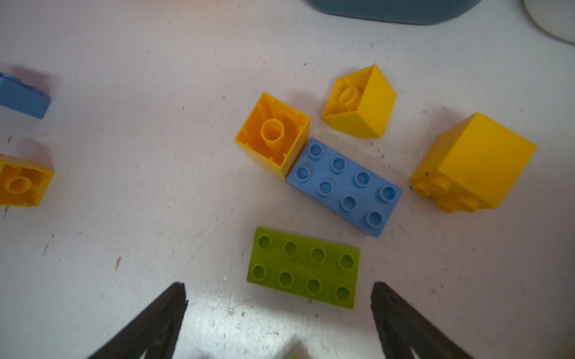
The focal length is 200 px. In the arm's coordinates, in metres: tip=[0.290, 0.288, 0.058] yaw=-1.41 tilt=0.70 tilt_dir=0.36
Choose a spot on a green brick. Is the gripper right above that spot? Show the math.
Green brick: at (294, 261)
Where the gripper would land: (280, 279)
Error right in the image ~ 0.009 m
Error up in the image ~ 0.010 m
Image right, in the arm's axes = (cos(yaw), sin(yaw)) = (cos(-1.41), sin(-1.41)) = (0.160, -0.987)
Image up, in the arm's axes = (-sin(yaw), cos(yaw)) = (0.987, 0.160)
Move = error right * image right + error up * image up = 0.009 * (0.160, -0.987) + 0.010 * (0.987, 0.160) = (0.011, -0.007) m
Target = tip + move = (0.290, 0.288) + (0.011, -0.007) = (0.301, 0.281) m
Length of the move = sqrt(0.011**2 + (-0.007)**2) = 0.013 m
Lined up (within 0.02 m)? 0.013 < 0.02, so yes
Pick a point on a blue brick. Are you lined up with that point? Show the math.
Blue brick: at (332, 178)
Where the gripper would land: (280, 279)
Error right in the image ~ 0.033 m
Error up in the image ~ 0.055 m
Image right, in the arm's axes = (cos(yaw), sin(yaw)) = (cos(-1.41), sin(-1.41)) = (0.160, -0.987)
Image up, in the arm's axes = (-sin(yaw), cos(yaw)) = (0.987, 0.160)
Move = error right * image right + error up * image up = 0.033 * (0.160, -0.987) + 0.055 * (0.987, 0.160) = (0.060, -0.024) m
Target = tip + move = (0.290, 0.288) + (0.060, -0.024) = (0.350, 0.264) m
Length of the move = sqrt(0.060**2 + (-0.024)**2) = 0.065 m
Lined up (within 0.02 m)? 0.065 >= 0.02, so no
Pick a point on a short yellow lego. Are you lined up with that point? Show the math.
Short yellow lego: at (470, 168)
Where the gripper would land: (280, 279)
Error right in the image ~ 0.102 m
Error up in the image ~ 0.056 m
Image right, in the arm's axes = (cos(yaw), sin(yaw)) = (cos(-1.41), sin(-1.41)) = (0.160, -0.987)
Image up, in the arm's axes = (-sin(yaw), cos(yaw)) = (0.987, 0.160)
Move = error right * image right + error up * image up = 0.102 * (0.160, -0.987) + 0.056 * (0.987, 0.160) = (0.072, -0.092) m
Target = tip + move = (0.290, 0.288) + (0.072, -0.092) = (0.362, 0.196) m
Length of the move = sqrt(0.072**2 + (-0.092)**2) = 0.117 m
Lined up (within 0.02 m)? 0.117 >= 0.02, so no
